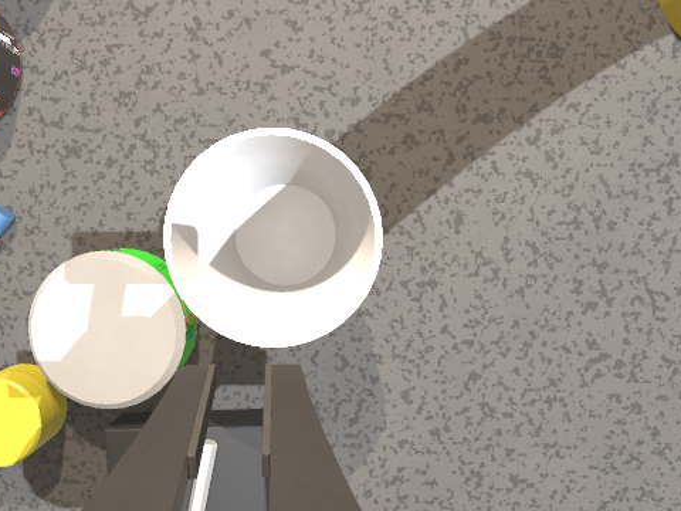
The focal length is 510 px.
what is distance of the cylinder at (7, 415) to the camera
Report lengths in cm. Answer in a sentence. Looking through the camera, the cylinder at (7, 415) is about 26.2 cm away.
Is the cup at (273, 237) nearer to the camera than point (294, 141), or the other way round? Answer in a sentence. Between point (294, 141) and the cup at (273, 237), the one closer to the camera is point (294, 141).
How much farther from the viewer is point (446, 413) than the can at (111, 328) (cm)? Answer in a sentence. Relative to the can at (111, 328), point (446, 413) is further back by 4.6 cm.
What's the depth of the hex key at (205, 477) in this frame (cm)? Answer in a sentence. The range from the camera to the hex key at (205, 477) is 26.5 cm.
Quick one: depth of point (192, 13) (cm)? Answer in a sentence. Point (192, 13) has a depth from the camera of 28.5 cm.
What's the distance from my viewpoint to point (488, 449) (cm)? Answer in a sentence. The estimated depth of point (488, 449) from the camera is 30.7 cm.
